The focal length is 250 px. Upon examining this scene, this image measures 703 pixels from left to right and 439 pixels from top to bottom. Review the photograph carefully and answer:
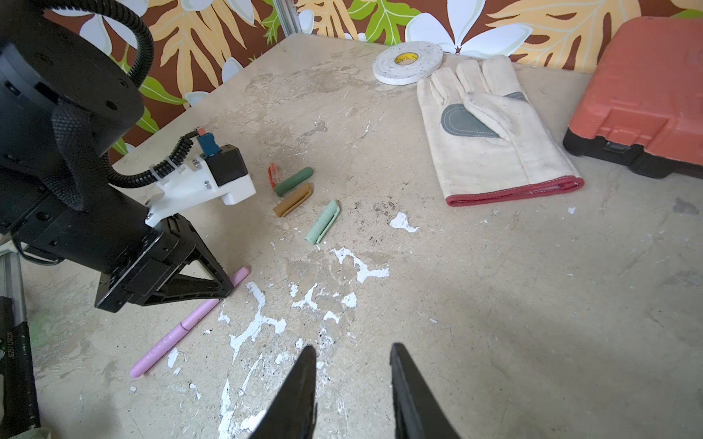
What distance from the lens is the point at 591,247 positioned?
0.220 meters

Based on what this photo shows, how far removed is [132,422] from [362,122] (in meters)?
0.418

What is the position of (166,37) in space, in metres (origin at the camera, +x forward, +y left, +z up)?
(0.513, 0.384, 0.352)

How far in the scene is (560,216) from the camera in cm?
24.1

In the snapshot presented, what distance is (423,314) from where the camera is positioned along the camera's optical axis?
0.221 meters

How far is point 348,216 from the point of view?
0.975 feet

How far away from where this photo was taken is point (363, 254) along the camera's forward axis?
266 millimetres

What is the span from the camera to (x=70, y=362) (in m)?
0.276

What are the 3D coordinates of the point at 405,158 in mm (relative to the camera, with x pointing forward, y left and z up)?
(326, -74, 74)

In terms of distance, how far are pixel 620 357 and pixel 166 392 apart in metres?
0.379

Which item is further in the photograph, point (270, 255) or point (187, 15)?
point (187, 15)

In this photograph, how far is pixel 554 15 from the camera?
35.0 cm

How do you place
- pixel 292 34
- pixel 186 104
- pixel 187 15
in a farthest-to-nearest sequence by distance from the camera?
pixel 292 34, pixel 186 104, pixel 187 15

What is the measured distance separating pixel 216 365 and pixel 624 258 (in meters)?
0.378

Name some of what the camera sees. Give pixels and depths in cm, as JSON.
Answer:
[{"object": "pink pen", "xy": [182, 326], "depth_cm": 25.8}]

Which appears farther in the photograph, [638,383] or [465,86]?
[465,86]

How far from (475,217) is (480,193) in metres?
0.026

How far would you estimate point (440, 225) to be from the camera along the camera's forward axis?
26.4cm
